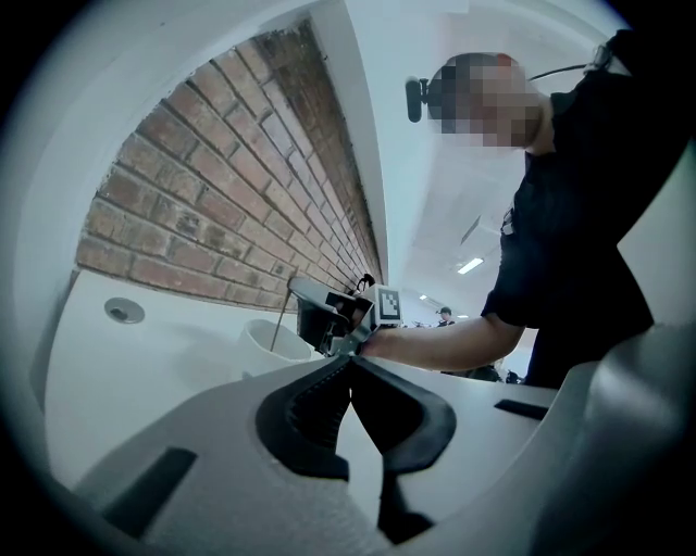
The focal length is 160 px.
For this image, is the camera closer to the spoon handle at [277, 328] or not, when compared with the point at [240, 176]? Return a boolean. True
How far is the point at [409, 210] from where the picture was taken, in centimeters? 146.5 cm.
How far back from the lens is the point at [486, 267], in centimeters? 334.9 cm.
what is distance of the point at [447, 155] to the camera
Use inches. 68.3 in.
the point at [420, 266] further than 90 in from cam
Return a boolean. True
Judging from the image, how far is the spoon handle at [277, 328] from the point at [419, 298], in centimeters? 590.1 cm.
